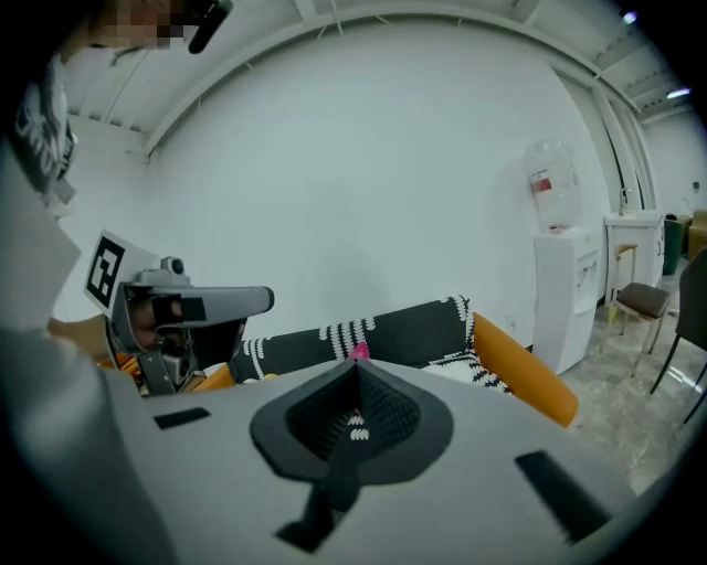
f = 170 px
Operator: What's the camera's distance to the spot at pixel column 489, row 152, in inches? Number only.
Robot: 25.9
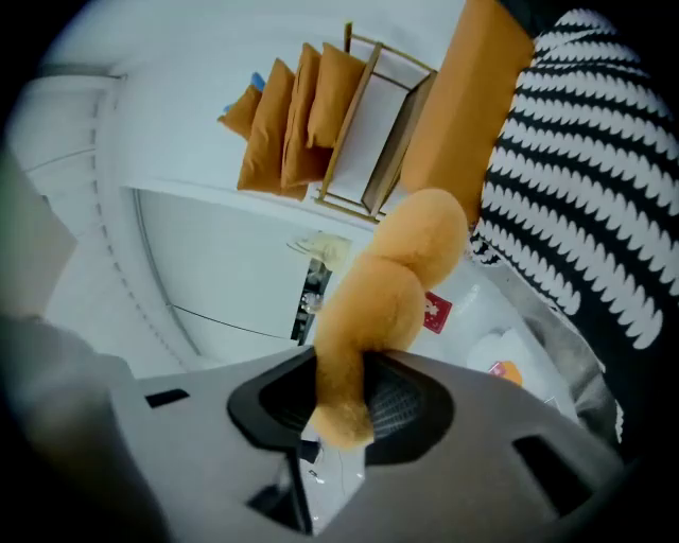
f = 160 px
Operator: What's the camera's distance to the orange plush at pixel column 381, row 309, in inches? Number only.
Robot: 3.5
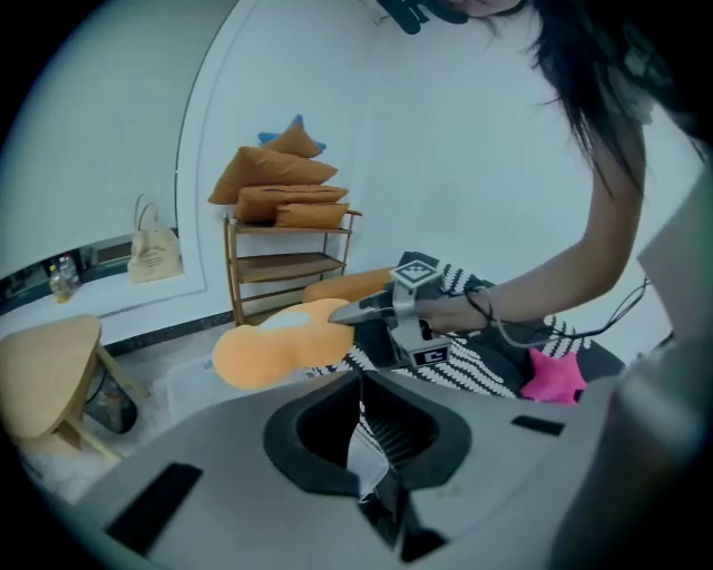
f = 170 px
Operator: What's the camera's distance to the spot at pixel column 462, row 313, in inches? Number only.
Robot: 8.2
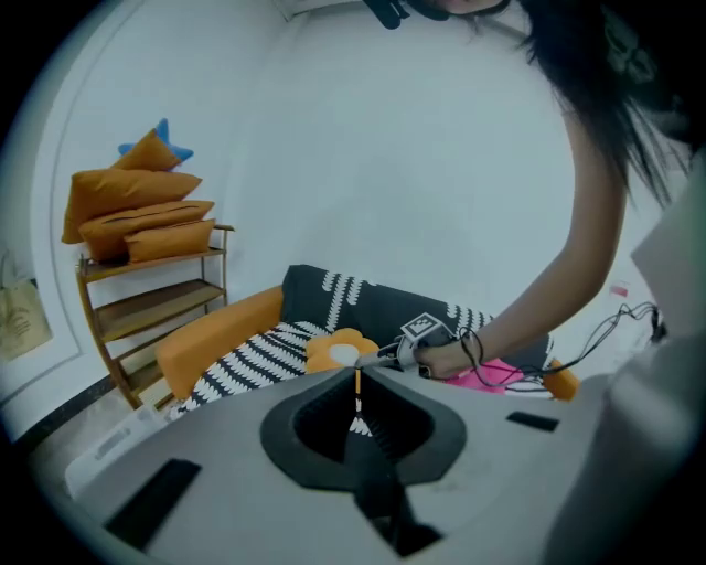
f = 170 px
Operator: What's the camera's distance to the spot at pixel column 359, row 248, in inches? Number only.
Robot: 30.8
